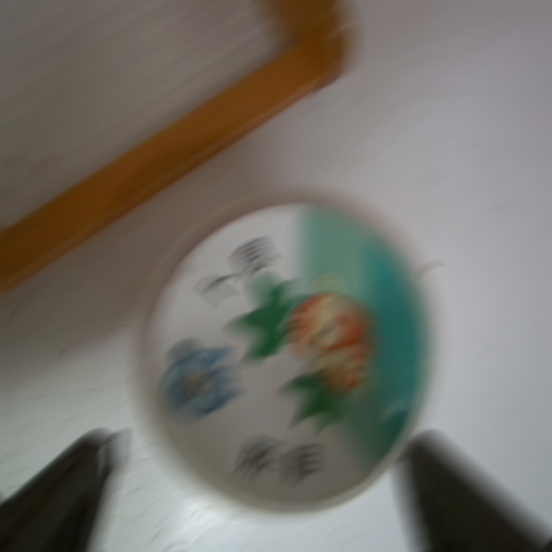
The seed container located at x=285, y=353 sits 8 centimeters from the camera.
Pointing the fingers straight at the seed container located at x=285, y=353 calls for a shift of 1 centimeter to the right and 3 centimeters up.
